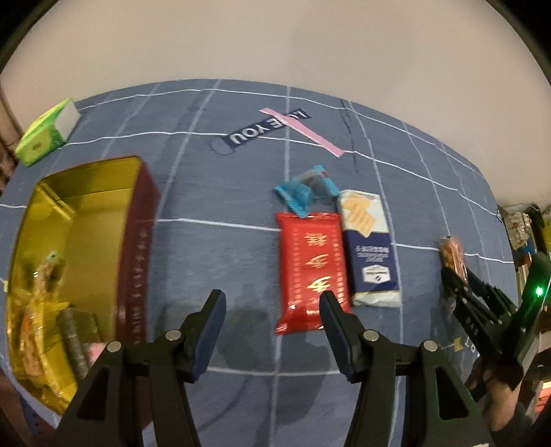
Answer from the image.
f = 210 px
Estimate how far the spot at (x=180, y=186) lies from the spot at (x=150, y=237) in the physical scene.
Estimated: 63mm.
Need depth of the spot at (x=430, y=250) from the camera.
Roughly 212mm from the viewpoint.
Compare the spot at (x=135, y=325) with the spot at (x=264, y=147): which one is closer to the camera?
The spot at (x=135, y=325) is closest.
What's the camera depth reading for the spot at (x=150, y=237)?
Roughly 169mm from the viewpoint.
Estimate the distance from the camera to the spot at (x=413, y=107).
That's 302mm.
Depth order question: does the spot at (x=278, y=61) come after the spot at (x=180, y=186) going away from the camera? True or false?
True.
